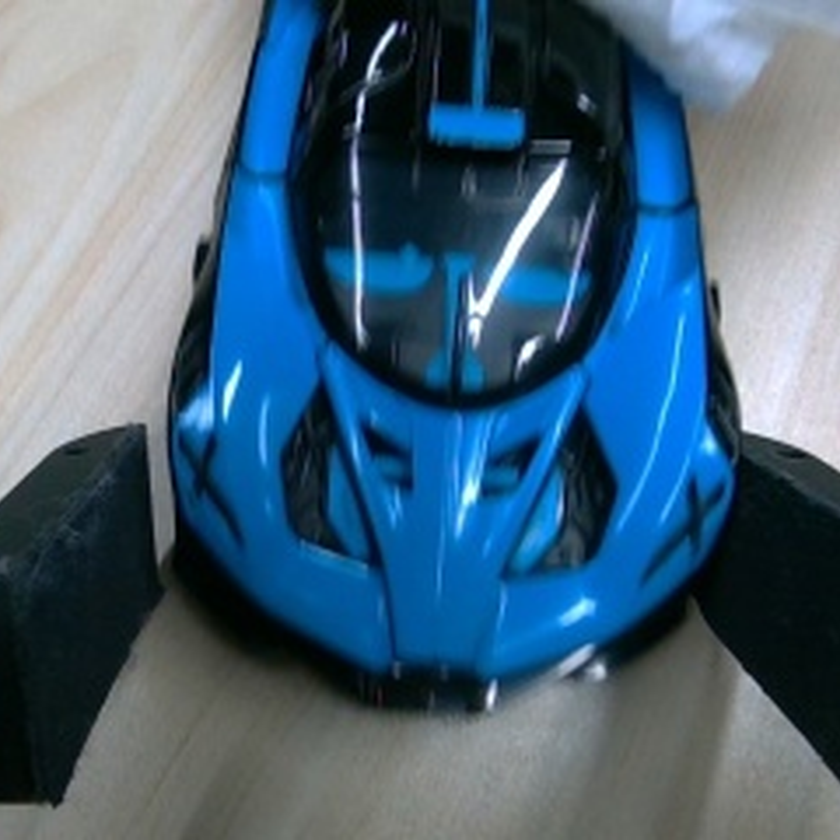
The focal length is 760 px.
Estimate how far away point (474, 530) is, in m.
0.073
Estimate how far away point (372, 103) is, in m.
0.087
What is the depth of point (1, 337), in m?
0.120
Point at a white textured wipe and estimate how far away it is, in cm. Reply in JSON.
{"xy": [705, 40], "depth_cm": 8.3}
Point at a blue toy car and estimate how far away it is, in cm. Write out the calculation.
Pixel: (453, 411)
Edge pixels: (180, 353), (722, 353)
Span in pixels = 722 - 180 = 542 px
True span ≈ 5.8 cm
Depth = focal length · true span / span in pixels = 760 · 5.8 / 542 = 8.1 cm
